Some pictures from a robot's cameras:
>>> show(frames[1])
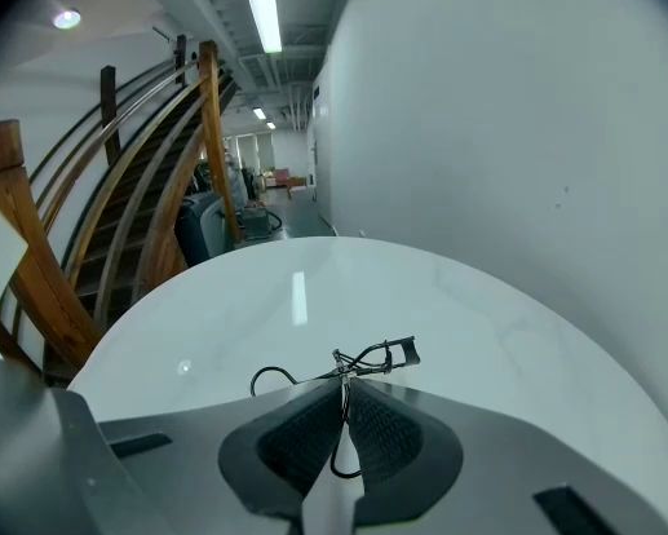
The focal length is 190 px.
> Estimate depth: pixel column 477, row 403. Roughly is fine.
4 in.
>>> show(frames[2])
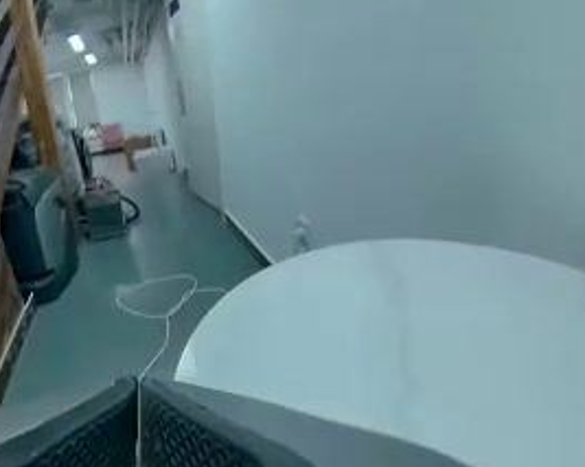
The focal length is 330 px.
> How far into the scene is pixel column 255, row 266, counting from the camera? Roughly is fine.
81 in.
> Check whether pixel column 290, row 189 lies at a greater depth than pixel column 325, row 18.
Yes.
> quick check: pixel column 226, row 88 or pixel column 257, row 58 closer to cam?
Pixel column 257, row 58.
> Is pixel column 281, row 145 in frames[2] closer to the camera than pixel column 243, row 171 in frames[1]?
Yes.
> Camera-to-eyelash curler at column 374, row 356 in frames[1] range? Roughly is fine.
6 in.
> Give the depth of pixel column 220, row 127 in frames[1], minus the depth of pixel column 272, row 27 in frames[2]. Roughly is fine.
20 in.
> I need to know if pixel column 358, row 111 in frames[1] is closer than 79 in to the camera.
Yes.
